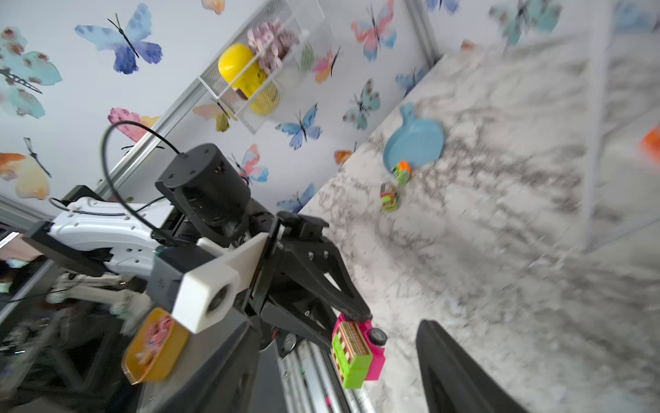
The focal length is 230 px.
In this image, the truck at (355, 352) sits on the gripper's right.
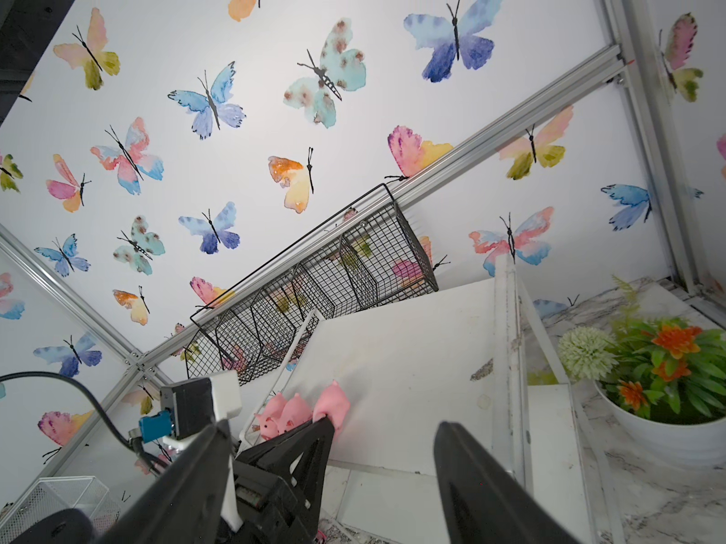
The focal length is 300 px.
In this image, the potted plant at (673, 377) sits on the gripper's right.
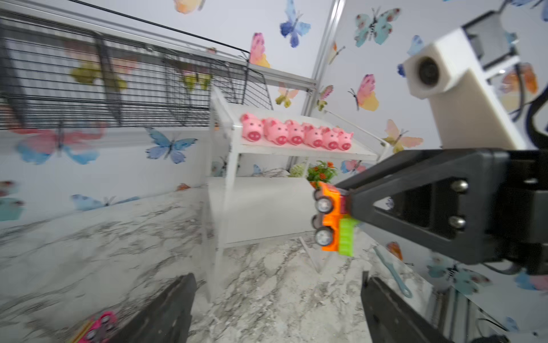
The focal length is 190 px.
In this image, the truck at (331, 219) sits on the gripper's right.
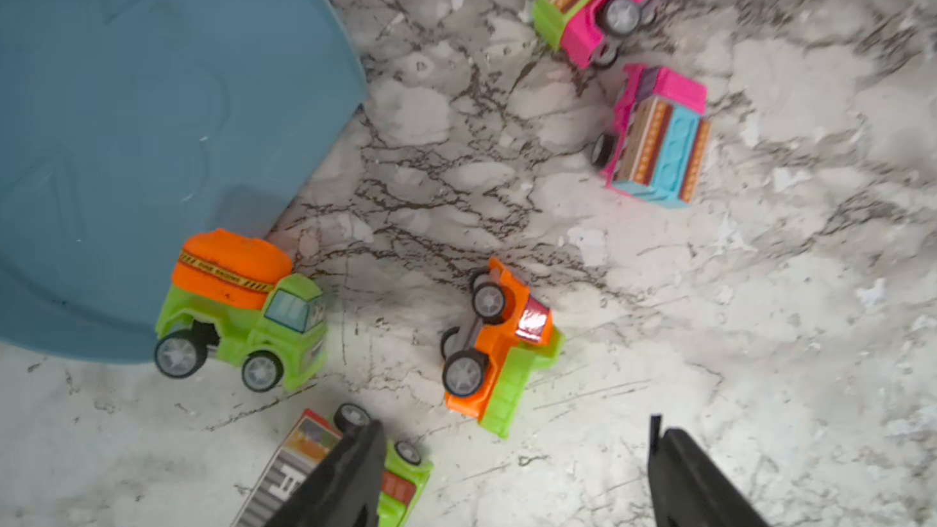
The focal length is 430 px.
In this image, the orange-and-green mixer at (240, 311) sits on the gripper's left.
